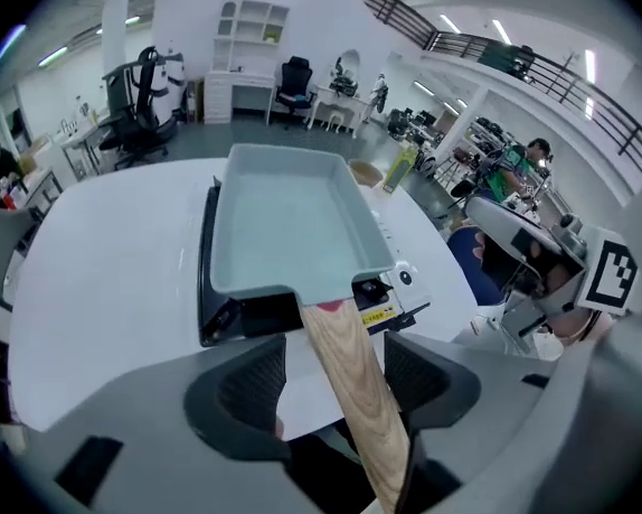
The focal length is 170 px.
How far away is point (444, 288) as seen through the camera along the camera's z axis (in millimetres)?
379

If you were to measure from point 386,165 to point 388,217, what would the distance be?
9.547 feet

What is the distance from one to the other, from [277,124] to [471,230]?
10.267ft

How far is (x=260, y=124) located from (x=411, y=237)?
9.992 ft

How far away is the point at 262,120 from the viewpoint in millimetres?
2372

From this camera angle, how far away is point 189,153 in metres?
1.514

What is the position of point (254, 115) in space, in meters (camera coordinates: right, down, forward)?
(-1.248, -2.529, 2.415)

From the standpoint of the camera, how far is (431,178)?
10.296 feet

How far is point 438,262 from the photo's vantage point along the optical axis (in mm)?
420

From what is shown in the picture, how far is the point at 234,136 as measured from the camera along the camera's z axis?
6.270 ft

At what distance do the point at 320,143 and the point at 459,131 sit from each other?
302.1 cm

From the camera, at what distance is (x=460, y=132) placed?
238.7 centimetres

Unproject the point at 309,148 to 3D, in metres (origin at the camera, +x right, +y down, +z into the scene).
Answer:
(-0.191, -1.583, 2.203)

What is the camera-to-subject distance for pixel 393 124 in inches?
177.86

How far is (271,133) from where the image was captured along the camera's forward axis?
2168 millimetres

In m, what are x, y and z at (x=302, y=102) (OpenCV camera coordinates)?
(-0.349, -2.551, 2.193)

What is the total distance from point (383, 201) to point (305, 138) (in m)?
2.580

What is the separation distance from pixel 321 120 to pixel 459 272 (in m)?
3.813
